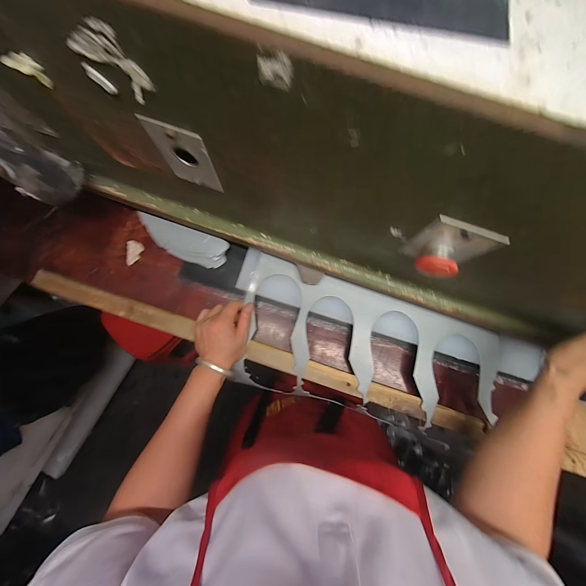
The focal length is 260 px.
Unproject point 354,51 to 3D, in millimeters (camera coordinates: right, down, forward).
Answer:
(33, -130, 139)

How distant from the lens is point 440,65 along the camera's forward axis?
0.137m

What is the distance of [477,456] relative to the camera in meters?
0.350

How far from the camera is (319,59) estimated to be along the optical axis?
0.447 ft

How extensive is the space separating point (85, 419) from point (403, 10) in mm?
1520

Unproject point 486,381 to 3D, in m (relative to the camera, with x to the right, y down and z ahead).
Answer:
(0.316, 0.144, 0.423)

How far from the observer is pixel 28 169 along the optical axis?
0.352 metres

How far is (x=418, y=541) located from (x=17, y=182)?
0.594 metres

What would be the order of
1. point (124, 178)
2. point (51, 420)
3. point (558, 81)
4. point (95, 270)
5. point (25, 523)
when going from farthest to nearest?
point (25, 523)
point (51, 420)
point (95, 270)
point (124, 178)
point (558, 81)

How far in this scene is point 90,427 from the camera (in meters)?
1.154

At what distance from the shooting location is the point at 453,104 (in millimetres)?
134

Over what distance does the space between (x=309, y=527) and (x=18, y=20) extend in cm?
42.9

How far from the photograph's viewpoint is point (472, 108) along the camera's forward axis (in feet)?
0.437

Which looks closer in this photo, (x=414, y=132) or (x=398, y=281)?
(x=414, y=132)

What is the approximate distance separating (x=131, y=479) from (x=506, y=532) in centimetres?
45.1

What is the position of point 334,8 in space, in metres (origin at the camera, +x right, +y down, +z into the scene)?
(0.023, -0.156, 0.141)

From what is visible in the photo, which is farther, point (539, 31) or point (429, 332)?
point (429, 332)

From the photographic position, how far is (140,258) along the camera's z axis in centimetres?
47.6

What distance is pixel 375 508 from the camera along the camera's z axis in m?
0.232

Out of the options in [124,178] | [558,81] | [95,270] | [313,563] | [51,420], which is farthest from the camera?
[51,420]

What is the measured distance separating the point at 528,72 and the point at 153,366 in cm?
158.6

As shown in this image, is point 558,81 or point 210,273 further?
point 210,273

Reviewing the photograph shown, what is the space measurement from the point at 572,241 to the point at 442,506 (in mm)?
387
